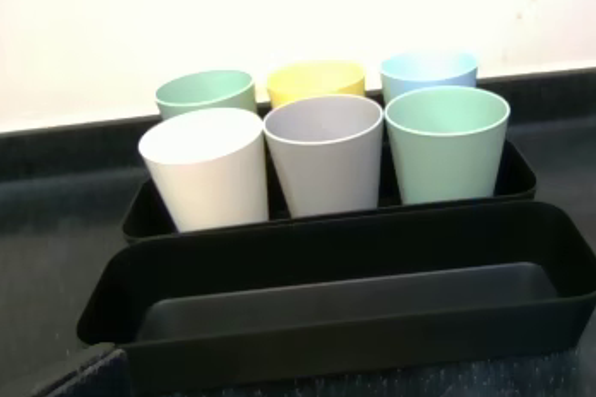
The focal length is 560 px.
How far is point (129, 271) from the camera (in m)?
0.323
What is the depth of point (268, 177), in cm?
38.2
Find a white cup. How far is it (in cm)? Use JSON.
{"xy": [192, 165], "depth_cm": 31.3}
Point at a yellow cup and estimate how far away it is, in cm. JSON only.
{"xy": [310, 79], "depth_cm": 43.8}
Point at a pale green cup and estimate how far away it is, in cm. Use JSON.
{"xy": [432, 166], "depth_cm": 32.4}
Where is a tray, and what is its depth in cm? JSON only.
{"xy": [310, 296], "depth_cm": 33.7}
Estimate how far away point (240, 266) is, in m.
0.336
